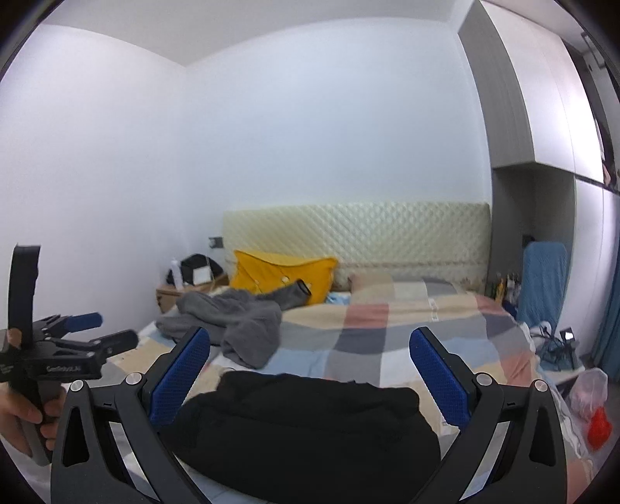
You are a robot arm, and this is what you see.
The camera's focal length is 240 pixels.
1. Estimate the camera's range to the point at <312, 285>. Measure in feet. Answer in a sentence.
The range from the camera to the point at <312, 285> is 4.2 feet.
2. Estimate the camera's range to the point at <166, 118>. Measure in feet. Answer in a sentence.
The range from the camera to the point at <166, 118> is 4.7 feet.
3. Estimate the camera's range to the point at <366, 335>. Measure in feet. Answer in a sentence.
The range from the camera to the point at <366, 335> is 2.9 feet.
